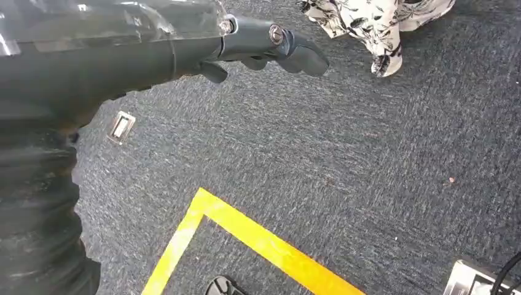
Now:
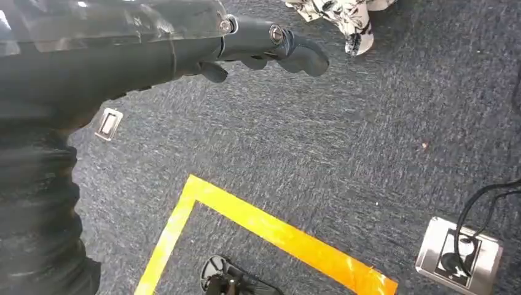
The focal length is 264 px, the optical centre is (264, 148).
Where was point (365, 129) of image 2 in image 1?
[387, 157]
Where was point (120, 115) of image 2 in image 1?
[133, 119]
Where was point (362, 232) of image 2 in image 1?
[378, 267]
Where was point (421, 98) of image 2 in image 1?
[450, 128]
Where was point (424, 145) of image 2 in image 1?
[451, 179]
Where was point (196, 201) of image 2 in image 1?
[204, 216]
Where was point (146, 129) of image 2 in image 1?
[158, 136]
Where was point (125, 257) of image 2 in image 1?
[128, 267]
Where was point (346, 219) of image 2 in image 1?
[361, 252]
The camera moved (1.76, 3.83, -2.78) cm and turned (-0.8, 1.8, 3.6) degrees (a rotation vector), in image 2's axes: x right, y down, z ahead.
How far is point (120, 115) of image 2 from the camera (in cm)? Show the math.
Same point in image 1: (133, 119)
Lens distortion: small
Corrected for the turn = (133, 119) rotated by (0.8, -1.8, -3.6) degrees = (121, 123)
Shift in y = 123 - 115 = 8 px, too small to triangulate
Estimated depth ~ 104.0 cm
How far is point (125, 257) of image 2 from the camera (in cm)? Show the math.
Same point in image 1: (128, 267)
Lens distortion: small
Corrected for the turn = (128, 267) rotated by (0.8, -1.8, -3.6) degrees = (126, 273)
Shift in y = 273 - 257 = 16 px
Pixels from centre = 273 - 148 = 125 px
Depth = (focal length * move down - pixels from centre * move ahead) / shift = (264 * 3.83 - 125 * (-2.78)) / 16 = (1011.12 - (-347.5)) / 16 = 1358.62 / 16 = 84.9 cm
